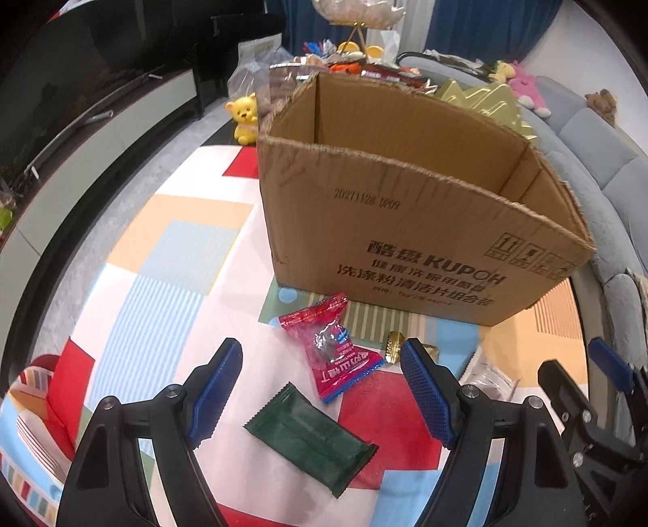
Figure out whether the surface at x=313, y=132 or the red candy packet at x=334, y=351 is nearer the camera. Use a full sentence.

Measured from the camera, the closer of the red candy packet at x=334, y=351 and the surface at x=313, y=132 is the red candy packet at x=334, y=351.

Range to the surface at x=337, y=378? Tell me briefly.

The camera depth at the surface at x=337, y=378 is 17.7 centimetres.

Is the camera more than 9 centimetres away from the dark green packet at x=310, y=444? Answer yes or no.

Yes

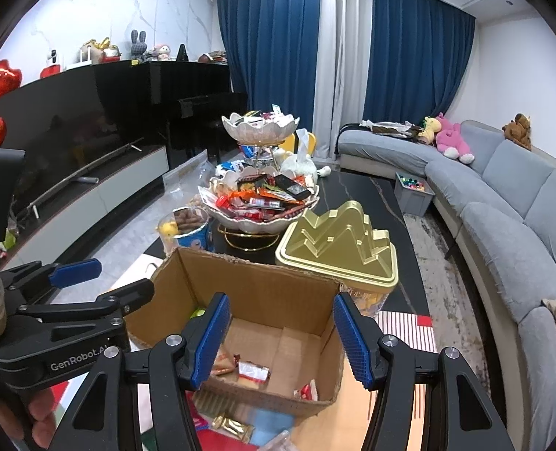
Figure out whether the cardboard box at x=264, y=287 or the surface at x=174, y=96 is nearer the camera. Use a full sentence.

Measured from the camera, the closer of the surface at x=174, y=96 and the cardboard box at x=264, y=287 is the cardboard box at x=264, y=287.

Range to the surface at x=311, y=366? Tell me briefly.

The camera depth at the surface at x=311, y=366 is 29.3 centimetres.

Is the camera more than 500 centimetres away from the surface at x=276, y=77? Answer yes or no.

No

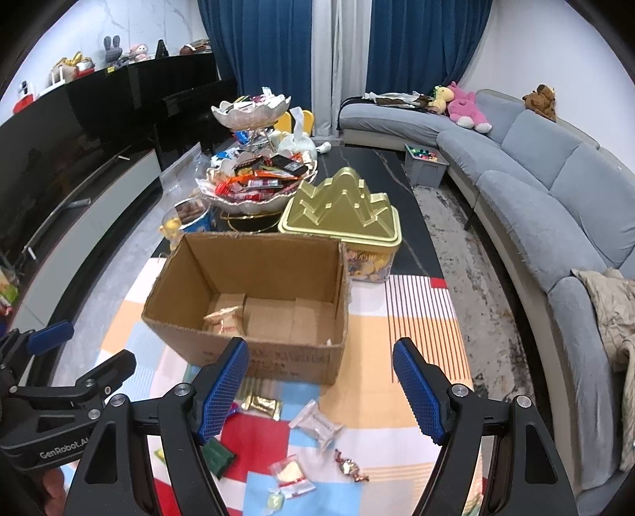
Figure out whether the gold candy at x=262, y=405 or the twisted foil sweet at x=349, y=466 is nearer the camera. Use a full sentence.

Measured from the camera, the closer of the twisted foil sweet at x=349, y=466 and the gold candy at x=262, y=405 is the twisted foil sweet.

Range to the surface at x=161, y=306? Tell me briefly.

The camera depth at the surface at x=161, y=306 is 26.6 centimetres.

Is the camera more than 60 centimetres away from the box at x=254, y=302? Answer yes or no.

No

